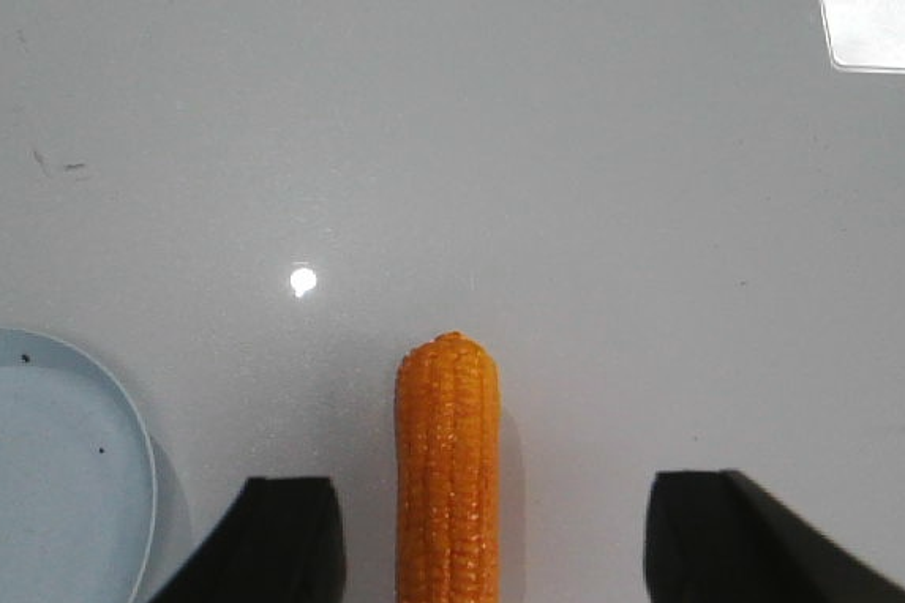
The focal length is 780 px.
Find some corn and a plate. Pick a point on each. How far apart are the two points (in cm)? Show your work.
Corn: at (446, 381), depth ~ 30.8 cm
Plate: at (63, 458), depth ~ 34.2 cm
Gap in the image plane ~ 17.1 cm
Depth gap = 34.2 - 30.8 = 3.4 cm
Total distance = sqrt(gap in the image plane**2 + depth gap**2) = sqrt(17.1**2 + 3.4**2) = 17.4 cm
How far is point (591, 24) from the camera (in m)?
0.45
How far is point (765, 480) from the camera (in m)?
0.34
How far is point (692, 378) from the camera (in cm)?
35.6
